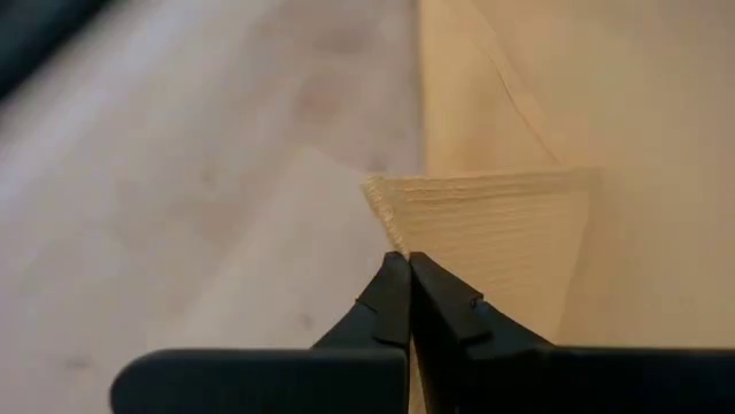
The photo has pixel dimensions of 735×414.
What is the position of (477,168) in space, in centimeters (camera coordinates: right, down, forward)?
(5.8, -2.3, 20.2)

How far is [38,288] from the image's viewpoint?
20.1 cm

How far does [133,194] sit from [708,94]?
1.107ft

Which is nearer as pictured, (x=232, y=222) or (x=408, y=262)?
(x=408, y=262)

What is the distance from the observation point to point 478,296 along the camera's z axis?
7.7cm

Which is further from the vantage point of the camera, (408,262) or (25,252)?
(25,252)

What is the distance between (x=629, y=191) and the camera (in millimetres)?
192

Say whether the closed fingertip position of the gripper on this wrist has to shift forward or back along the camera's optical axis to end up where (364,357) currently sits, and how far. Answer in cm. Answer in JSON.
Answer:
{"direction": "back", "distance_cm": 7.5}

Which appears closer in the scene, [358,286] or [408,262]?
[408,262]

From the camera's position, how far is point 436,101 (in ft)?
0.72

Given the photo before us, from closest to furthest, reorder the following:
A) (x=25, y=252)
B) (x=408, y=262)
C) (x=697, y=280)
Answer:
(x=408, y=262)
(x=697, y=280)
(x=25, y=252)

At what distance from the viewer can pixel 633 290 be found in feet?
0.57

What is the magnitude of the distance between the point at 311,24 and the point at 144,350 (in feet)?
0.74

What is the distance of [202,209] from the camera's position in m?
0.21

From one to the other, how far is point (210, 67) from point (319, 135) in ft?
0.33

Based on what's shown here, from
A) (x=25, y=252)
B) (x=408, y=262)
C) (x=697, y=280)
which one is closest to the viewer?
(x=408, y=262)

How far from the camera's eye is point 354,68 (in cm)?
24.1

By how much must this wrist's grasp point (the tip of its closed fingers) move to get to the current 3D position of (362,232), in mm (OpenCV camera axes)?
(-15, -8, 87)

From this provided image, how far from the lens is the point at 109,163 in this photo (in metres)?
0.23

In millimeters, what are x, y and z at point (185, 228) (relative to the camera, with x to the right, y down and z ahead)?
(-104, 10, 207)

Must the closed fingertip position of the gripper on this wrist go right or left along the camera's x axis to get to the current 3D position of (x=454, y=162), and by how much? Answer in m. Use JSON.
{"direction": "right", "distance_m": 0.036}

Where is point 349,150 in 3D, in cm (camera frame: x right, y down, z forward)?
(-1.2, -3.5, 21.7)

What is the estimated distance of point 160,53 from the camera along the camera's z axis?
0.26m

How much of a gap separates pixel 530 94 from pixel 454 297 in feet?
0.61

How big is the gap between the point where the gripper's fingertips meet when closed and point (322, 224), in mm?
99

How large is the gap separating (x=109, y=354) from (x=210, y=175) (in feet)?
0.35

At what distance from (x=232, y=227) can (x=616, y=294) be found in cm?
19.6
